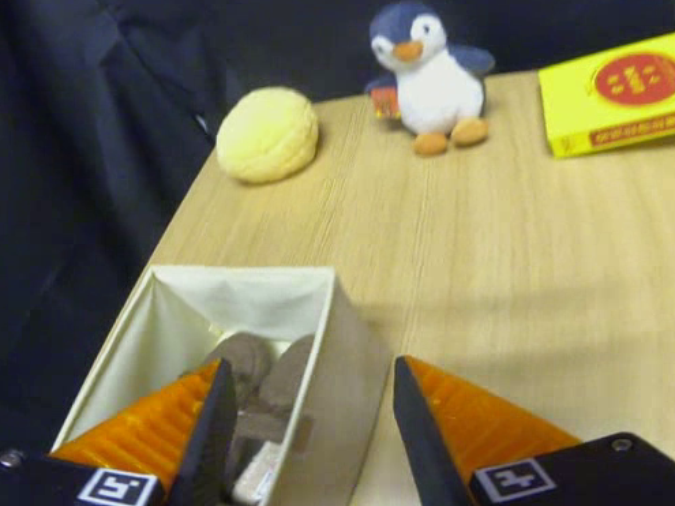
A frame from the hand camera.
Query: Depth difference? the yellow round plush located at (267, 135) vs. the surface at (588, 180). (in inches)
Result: 5.7 inches
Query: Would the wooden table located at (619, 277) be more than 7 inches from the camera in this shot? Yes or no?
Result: yes
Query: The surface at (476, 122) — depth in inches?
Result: 21.5 inches
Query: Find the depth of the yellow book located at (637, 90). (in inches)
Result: 16.8 inches
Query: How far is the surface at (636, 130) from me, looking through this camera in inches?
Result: 16.6 inches
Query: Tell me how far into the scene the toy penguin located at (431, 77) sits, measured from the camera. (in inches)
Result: 20.6 inches
